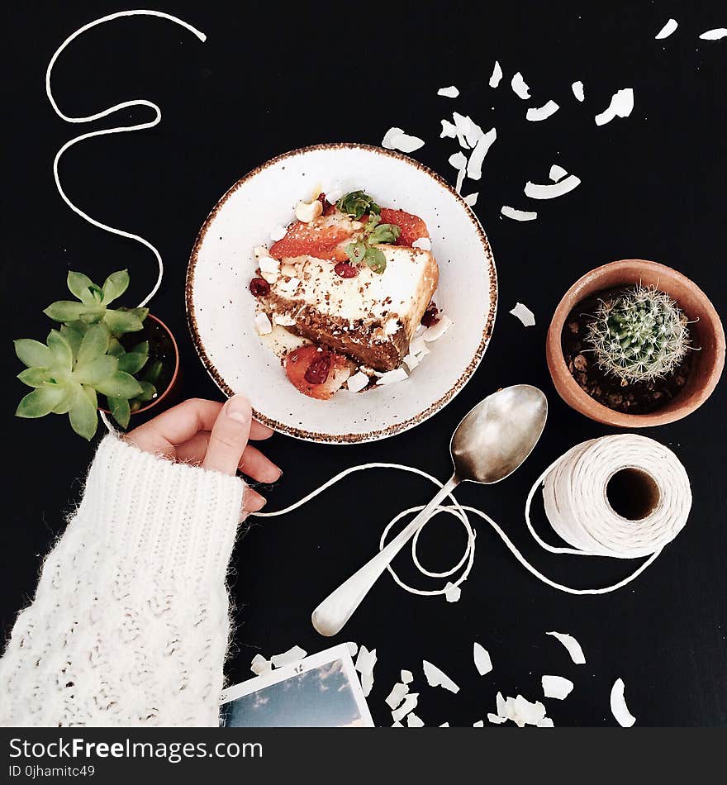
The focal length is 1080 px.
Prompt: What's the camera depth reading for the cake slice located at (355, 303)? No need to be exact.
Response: 0.64 metres

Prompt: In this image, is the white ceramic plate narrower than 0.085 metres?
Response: no

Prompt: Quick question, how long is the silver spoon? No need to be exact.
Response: 0.19 metres

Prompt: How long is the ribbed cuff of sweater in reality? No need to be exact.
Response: 0.09 metres

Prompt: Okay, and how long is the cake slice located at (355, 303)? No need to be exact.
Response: 0.10 metres

